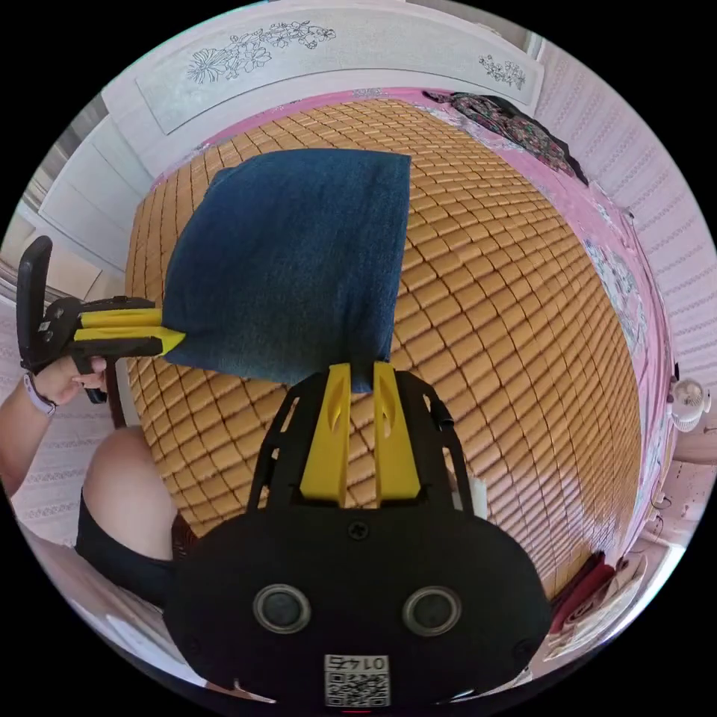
As the crow flies, the surface at (266, 519) to the surface at (446, 304) is 0.20m.
Taking depth into account, the surface at (482, 214) and the surface at (520, 223) are 0.05m apart.
The camera sees the surface at (326, 532) at a depth of 0.04m.
In the real scene, the surface at (416, 201) and the surface at (291, 494) are separated by 0.27m, point to point.
From the viewpoint of this photo, the surface at (416, 201) is 0.18m away.
